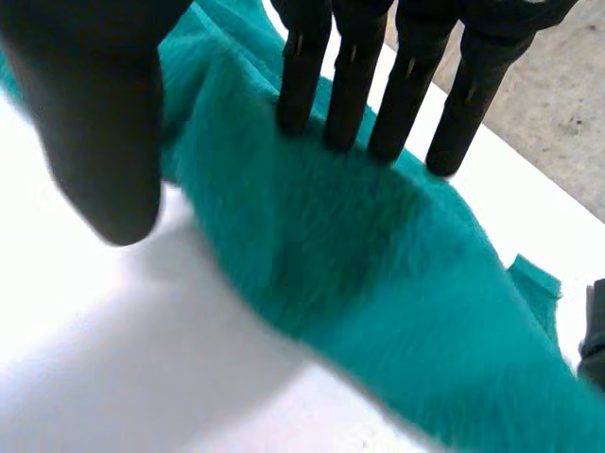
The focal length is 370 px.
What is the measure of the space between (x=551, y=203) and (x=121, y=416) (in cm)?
50.3

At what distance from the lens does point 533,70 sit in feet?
1.732

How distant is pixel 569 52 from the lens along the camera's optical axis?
0.498 meters

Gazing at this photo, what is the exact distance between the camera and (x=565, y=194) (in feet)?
1.717

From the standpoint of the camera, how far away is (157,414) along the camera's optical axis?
0.354 feet

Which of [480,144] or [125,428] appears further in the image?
[480,144]

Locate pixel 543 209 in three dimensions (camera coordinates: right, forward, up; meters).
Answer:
(0.274, 0.414, 0.016)

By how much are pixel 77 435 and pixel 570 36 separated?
25.73 inches

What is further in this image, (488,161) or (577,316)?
(488,161)

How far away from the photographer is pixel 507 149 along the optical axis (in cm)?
54.0

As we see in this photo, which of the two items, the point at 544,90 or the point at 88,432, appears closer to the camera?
the point at 88,432

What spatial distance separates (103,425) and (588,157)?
63.2 centimetres

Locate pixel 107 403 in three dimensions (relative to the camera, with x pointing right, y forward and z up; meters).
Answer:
(-0.054, 0.105, -0.051)

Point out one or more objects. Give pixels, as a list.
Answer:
- cloth (378, 256)

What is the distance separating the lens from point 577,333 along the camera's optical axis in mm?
251

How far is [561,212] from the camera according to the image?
438mm

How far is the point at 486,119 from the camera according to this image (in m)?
0.581

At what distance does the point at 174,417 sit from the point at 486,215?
0.298 m
